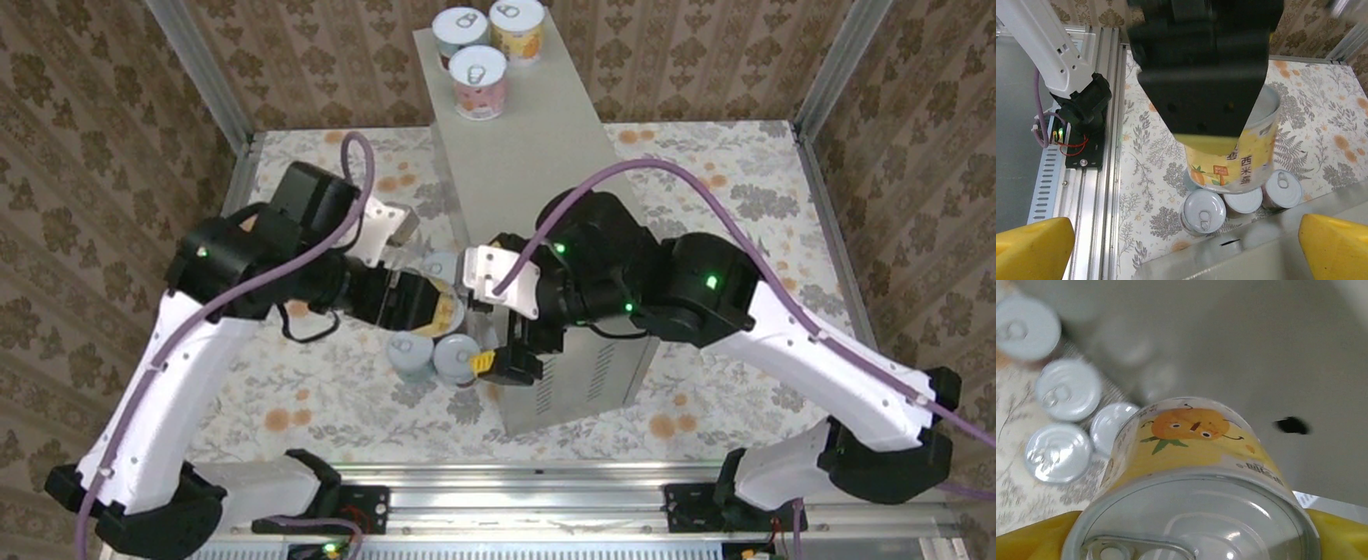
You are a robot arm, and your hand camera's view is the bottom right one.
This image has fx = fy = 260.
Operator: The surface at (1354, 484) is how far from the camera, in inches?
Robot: 5.8 inches.
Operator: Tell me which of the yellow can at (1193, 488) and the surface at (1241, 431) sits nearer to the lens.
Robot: The yellow can at (1193, 488).
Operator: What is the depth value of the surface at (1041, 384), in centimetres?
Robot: 31.0 centimetres.
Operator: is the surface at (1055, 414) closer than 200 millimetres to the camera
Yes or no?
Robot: No.
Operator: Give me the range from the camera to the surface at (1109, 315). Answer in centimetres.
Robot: 21.1 centimetres.
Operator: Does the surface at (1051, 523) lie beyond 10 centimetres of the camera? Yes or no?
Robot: No.
